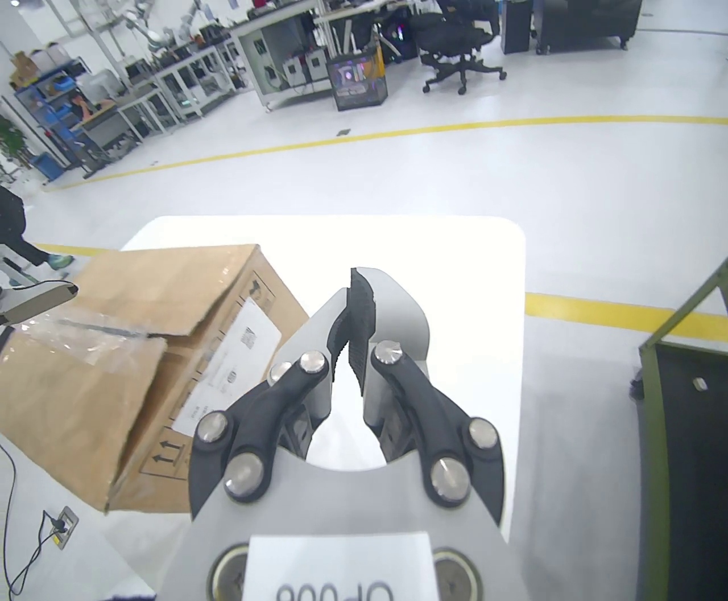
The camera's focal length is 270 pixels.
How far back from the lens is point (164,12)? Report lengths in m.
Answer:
3.93 metres.
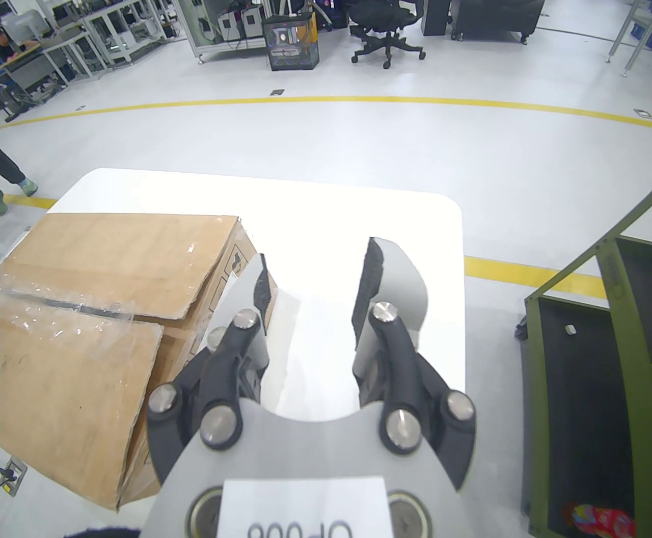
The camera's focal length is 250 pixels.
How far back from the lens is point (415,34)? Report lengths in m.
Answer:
2.56 metres.
